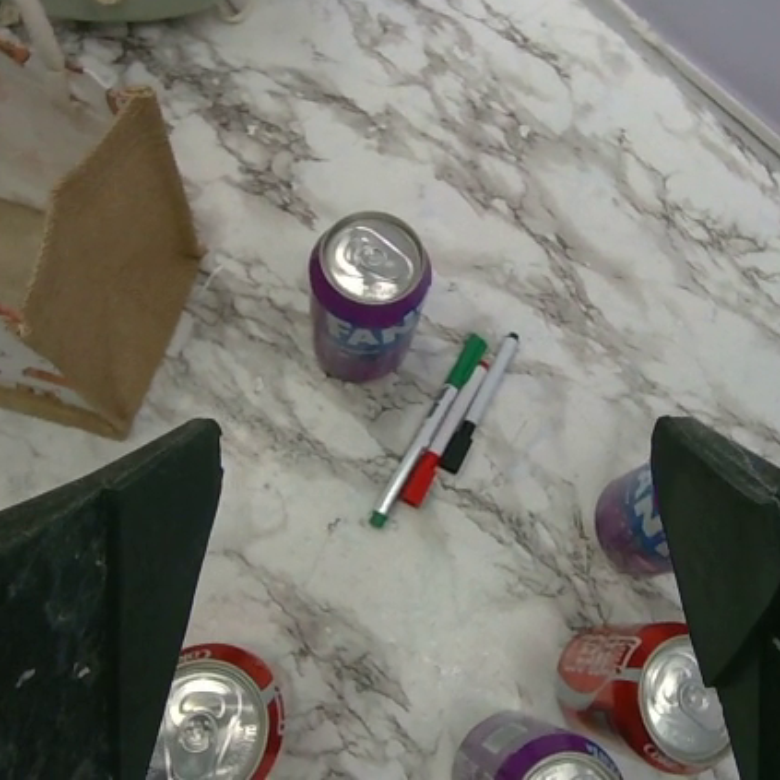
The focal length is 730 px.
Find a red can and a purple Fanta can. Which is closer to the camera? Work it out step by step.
Red can: at (633, 688), depth ≈ 32.3 cm
Purple Fanta can: at (627, 522), depth ≈ 40.5 cm
Depths: 32.3 < 40.5
Closer: red can
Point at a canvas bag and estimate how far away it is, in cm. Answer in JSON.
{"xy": [10, 212], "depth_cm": 45.6}
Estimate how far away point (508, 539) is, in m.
0.45
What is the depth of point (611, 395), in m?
0.50
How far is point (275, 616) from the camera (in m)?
0.41
